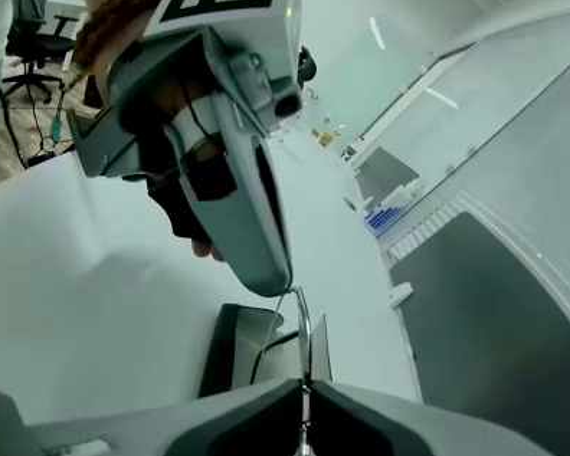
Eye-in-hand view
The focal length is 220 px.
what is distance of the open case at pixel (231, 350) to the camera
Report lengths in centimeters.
The open case at pixel (231, 350) sits about 15.7 cm away.

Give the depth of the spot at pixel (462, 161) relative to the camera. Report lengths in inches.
I'd estimate 21.1 in.

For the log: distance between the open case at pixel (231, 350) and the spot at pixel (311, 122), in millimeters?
It comes to 1651 mm.

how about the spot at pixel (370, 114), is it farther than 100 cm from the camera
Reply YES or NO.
YES

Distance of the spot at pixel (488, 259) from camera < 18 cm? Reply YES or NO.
NO

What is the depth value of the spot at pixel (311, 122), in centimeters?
It's roughly 154.6 cm from the lens.

